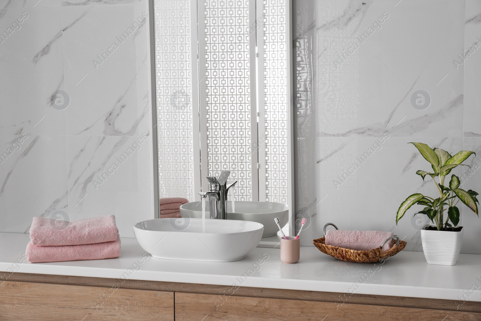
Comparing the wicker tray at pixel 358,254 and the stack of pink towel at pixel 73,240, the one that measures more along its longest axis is the stack of pink towel.
